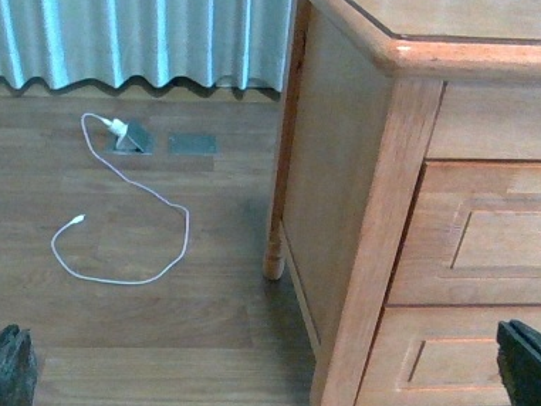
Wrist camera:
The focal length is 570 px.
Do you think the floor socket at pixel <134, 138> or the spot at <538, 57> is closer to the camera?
The spot at <538, 57>.
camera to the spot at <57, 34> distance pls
About 163.1cm.
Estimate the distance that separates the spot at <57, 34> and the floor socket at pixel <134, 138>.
About 46.0cm.
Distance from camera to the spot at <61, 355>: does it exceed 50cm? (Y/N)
Y.
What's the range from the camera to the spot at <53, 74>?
About 168.0cm.
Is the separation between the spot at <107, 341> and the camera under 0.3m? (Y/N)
N.
